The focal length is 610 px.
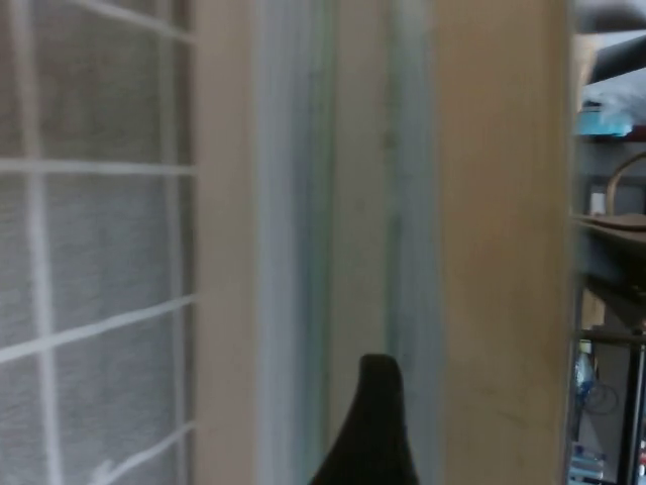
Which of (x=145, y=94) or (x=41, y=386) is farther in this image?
(x=145, y=94)

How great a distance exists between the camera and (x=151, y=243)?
0.565 feet

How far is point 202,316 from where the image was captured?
0.191 meters

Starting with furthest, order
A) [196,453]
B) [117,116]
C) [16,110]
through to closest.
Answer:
1. [196,453]
2. [117,116]
3. [16,110]

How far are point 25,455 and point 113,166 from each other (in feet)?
0.235

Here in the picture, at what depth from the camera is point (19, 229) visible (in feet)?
0.437

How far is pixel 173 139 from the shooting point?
18.0 cm

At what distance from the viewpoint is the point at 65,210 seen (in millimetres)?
144

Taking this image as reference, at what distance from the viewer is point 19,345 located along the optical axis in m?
0.134

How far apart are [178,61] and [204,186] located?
0.123 ft

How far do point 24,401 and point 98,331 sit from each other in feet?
0.082

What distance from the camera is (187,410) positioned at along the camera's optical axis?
190 millimetres

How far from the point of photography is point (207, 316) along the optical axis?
190mm

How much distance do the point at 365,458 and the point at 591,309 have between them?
31.4 centimetres

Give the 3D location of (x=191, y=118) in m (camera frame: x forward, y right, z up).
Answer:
(0.185, -0.039, 0.040)

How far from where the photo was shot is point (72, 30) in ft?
0.478

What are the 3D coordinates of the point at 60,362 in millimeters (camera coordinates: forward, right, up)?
(144, -61, -26)

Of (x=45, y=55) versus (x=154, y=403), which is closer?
(x=45, y=55)

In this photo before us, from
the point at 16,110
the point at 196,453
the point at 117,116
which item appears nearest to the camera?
the point at 16,110

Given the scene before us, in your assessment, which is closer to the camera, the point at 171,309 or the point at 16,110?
the point at 16,110

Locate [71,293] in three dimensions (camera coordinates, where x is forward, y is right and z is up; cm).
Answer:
(14.6, -5.9, -1.0)

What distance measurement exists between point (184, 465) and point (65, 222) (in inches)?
3.47

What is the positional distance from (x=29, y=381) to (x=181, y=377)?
0.182ft
